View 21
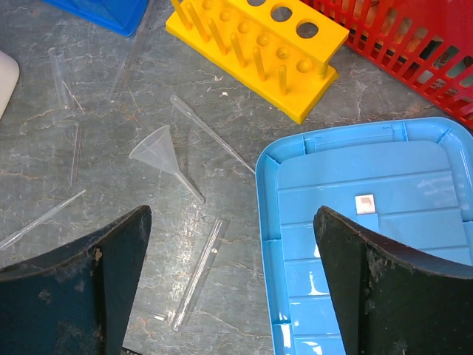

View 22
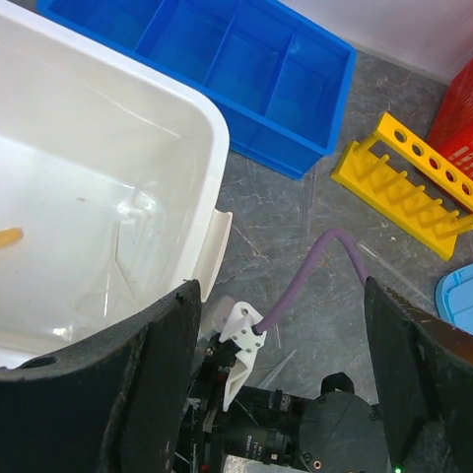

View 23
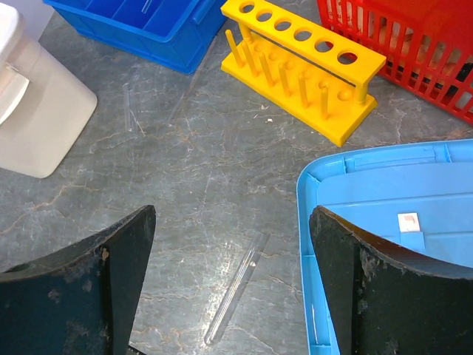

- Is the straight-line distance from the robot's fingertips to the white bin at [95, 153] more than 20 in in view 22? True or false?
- false
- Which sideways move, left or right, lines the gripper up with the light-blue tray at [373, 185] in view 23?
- right
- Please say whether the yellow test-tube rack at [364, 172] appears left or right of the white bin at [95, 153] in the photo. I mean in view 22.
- right
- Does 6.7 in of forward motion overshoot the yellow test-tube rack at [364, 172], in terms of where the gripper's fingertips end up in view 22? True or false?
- false
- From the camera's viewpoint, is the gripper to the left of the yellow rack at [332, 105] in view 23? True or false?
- true
